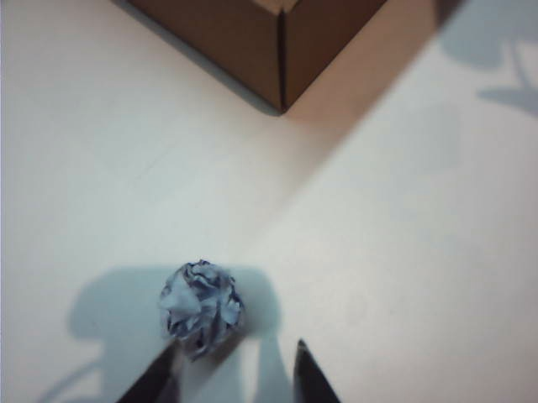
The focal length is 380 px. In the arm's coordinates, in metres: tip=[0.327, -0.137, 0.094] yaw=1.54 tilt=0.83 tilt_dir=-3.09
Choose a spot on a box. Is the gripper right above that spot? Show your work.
Box: pixel (275, 45)
Going straight down, the gripper lands at: (264, 346)
Error right in the image: about 0.005 m
Error up in the image: about 0.103 m
Image right, in the arm's axes = (cos(yaw), sin(yaw)) = (cos(1.54), sin(1.54)) = (0.031, 1.000)
Image up, in the arm's axes = (-sin(yaw), cos(yaw)) = (-1.000, 0.031)
Move = error right * image right + error up * image up = 0.005 * (0.031, 1.000) + 0.103 * (-1.000, 0.031) = (-0.103, 0.008) m
Goal = tip + move = (0.327, -0.137) + (-0.103, 0.008) = (0.224, -0.129) m
Distance to move = sqrt((-0.103)^2 + 0.008^2) = 0.103 m
Lined up (within 0.02 m)? 0.103 >= 0.02, so no
